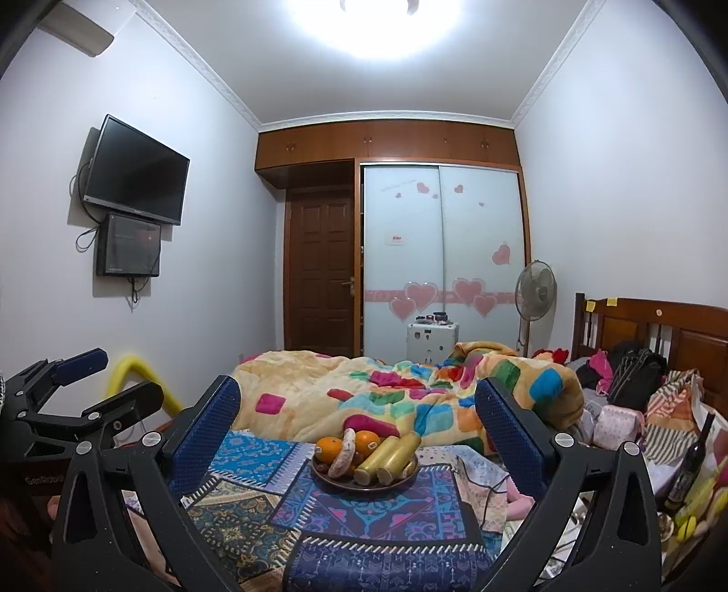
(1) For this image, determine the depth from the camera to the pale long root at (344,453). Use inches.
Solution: 16.7in
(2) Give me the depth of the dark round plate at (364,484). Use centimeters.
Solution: 39.9cm
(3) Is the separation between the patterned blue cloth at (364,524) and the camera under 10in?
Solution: nope
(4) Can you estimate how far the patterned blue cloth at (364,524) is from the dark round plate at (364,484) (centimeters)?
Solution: 9.3cm
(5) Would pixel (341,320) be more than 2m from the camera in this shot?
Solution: yep
